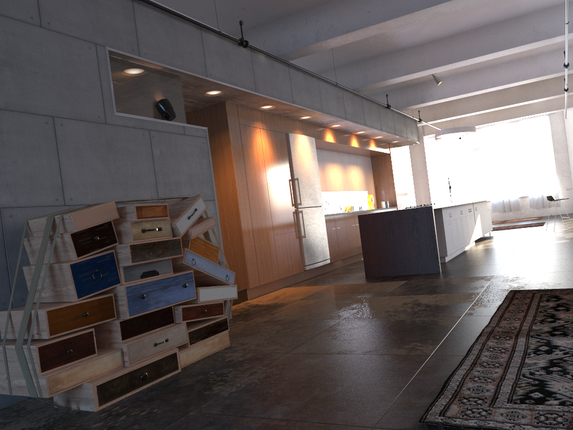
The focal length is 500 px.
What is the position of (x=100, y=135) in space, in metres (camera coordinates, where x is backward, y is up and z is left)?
(-4.22, 0.77, 1.76)

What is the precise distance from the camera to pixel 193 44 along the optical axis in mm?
5461

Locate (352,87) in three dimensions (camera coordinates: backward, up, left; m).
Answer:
(-9.91, 2.76, -0.90)

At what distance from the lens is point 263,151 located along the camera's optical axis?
24.3ft

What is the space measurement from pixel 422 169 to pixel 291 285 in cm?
1151

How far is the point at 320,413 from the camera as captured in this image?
8.22 ft

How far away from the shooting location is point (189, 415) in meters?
2.71

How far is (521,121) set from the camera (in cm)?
1902

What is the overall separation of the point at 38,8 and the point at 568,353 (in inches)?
175

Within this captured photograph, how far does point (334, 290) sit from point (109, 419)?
414 cm

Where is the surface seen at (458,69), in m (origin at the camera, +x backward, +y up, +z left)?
(-11.35, 3.58, -3.44)

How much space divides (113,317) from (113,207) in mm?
742

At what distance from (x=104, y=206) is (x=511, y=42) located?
7.73 meters

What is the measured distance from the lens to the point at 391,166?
12.9 meters

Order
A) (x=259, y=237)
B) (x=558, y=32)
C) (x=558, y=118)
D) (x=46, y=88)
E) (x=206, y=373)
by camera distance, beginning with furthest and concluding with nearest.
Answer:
(x=558, y=118), (x=558, y=32), (x=259, y=237), (x=46, y=88), (x=206, y=373)

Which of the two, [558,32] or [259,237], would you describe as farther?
[558,32]

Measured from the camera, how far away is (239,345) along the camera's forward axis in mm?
4209

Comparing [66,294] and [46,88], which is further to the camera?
[46,88]

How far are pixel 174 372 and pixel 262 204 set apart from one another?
3921 mm

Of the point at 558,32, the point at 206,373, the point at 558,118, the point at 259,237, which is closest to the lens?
the point at 206,373

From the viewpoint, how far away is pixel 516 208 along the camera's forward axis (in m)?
19.0

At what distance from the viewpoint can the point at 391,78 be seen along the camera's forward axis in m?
9.53

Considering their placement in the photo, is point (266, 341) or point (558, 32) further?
point (558, 32)
